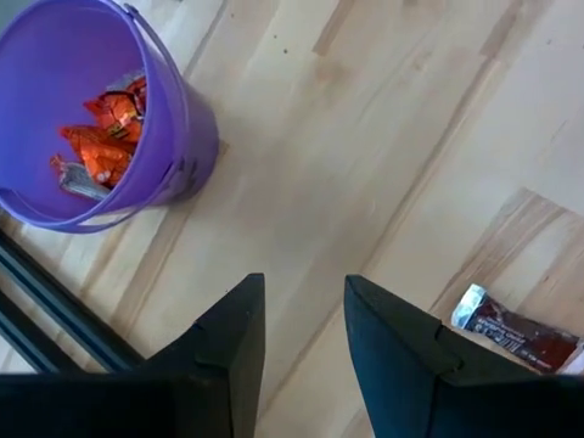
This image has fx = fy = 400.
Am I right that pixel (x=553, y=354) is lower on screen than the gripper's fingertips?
Yep.

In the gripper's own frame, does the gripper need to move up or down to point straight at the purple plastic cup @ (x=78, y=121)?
Up.

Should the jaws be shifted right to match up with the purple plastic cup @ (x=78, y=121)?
Nope.

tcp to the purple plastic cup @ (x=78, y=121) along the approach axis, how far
0.231 m.

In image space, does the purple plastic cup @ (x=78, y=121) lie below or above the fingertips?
Above.

